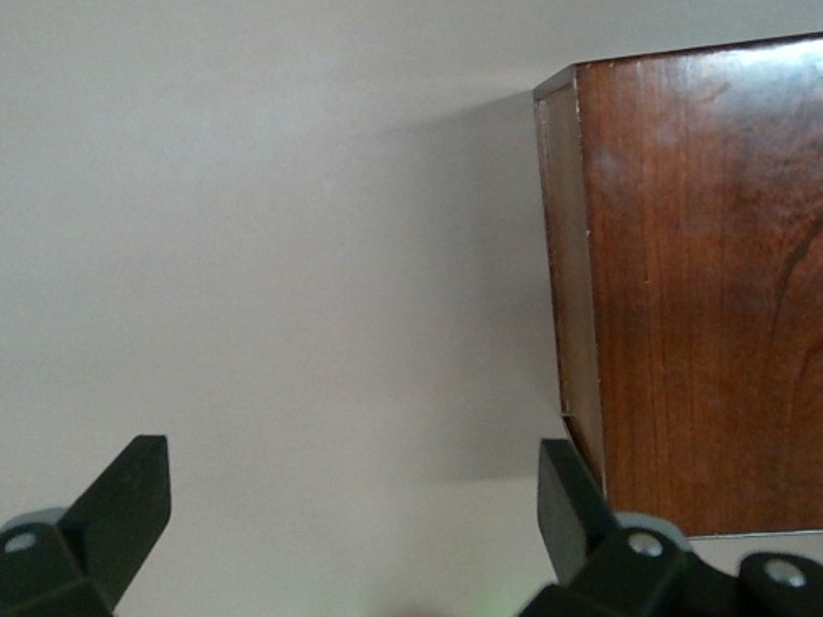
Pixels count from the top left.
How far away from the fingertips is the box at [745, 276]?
0.358 m
